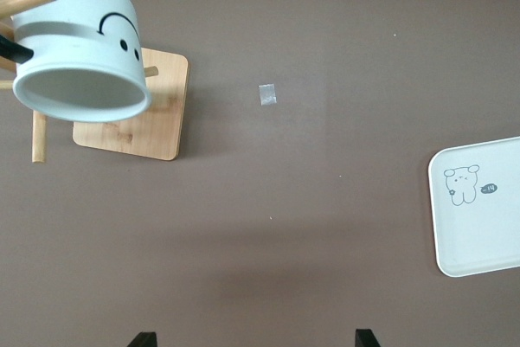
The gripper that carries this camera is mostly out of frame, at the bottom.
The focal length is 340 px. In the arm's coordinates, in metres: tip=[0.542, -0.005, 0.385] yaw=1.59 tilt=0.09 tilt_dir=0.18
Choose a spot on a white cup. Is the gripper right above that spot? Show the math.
White cup: at (78, 55)
Going straight down, the gripper lands at: (269, 208)
Gap right in the image ≈ -0.125 m
Gap up in the image ≈ 0.158 m
Image right, in the arm's axes = (cos(yaw), sin(yaw)) = (cos(1.59), sin(1.59)) = (-0.019, 1.000)
Image up, in the arm's axes = (-sin(yaw), cos(yaw)) = (-1.000, -0.019)
Move = gap right × image right + gap up × image up = -0.125 × (-0.019, 1.000) + 0.158 × (-1.000, -0.019) = (-0.156, -0.128) m
Goal = tip + move = (0.542, -0.005) + (-0.156, -0.128) = (0.386, -0.133) m
Length of the move = √((-0.156)² + (-0.128)²) = 0.202 m
Lined up (within 0.02 m)? 0.202 ≥ 0.02, so no
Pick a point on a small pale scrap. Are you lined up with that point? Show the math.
Small pale scrap: at (268, 97)
Going straight down, the gripper lands at: (269, 208)
Gap right in the image ≈ 0.002 m
Gap up in the image ≈ 0.175 m
Image right, in the arm's axes = (cos(yaw), sin(yaw)) = (cos(1.59), sin(1.59)) = (-0.019, 1.000)
Image up, in the arm's axes = (-sin(yaw), cos(yaw)) = (-1.000, -0.019)
Move = gap right × image right + gap up × image up = 0.002 × (-0.019, 1.000) + 0.175 × (-1.000, -0.019) = (-0.175, -0.001) m
Goal = tip + move = (0.542, -0.005) + (-0.175, -0.001) = (0.367, -0.006) m
Length of the move = √((-0.175)² + (-0.001)²) = 0.175 m
Lined up (within 0.02 m)? 0.175 ≥ 0.02, so no
